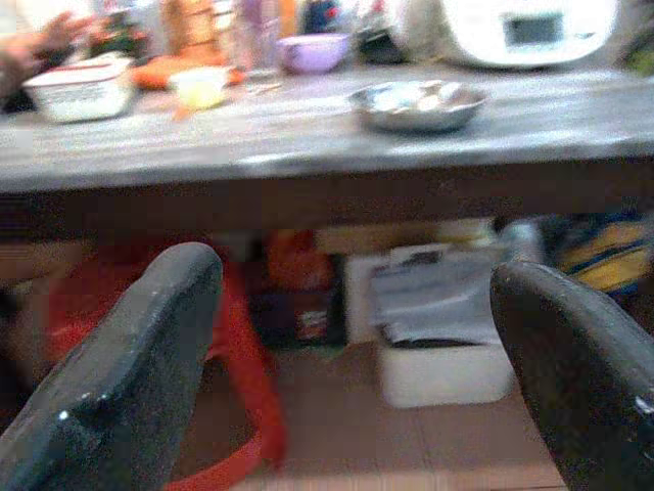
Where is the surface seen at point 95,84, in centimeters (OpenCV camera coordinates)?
(-30.8, -21.0, 54.3)

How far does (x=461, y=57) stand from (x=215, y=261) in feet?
2.655

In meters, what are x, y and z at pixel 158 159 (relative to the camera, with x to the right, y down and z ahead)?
(-0.177, -0.088, 0.429)

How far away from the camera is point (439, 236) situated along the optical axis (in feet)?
3.375

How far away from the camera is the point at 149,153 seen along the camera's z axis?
44.4 centimetres

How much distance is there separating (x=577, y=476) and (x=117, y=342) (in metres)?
0.078

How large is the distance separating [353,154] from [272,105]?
0.254 m

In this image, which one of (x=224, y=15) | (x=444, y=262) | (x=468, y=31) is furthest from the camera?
(x=444, y=262)

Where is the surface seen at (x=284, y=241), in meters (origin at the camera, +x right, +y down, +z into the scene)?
(-0.112, -0.005, 1.039)

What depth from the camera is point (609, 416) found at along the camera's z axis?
6.2cm

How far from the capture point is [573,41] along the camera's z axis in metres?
0.720

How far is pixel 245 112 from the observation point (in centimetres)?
58.3

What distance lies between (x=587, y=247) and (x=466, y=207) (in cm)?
58.5

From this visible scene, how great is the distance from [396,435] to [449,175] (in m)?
0.688

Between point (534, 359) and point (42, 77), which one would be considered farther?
point (42, 77)

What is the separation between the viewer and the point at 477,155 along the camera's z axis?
404 millimetres

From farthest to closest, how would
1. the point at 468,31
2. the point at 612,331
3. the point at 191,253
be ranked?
the point at 468,31, the point at 191,253, the point at 612,331

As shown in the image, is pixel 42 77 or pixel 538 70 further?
pixel 538 70

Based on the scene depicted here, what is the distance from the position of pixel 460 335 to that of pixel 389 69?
0.559 m

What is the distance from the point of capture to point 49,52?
2.227ft

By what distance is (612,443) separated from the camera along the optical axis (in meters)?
0.061

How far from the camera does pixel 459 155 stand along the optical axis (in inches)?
15.92

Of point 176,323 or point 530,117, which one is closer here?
point 176,323
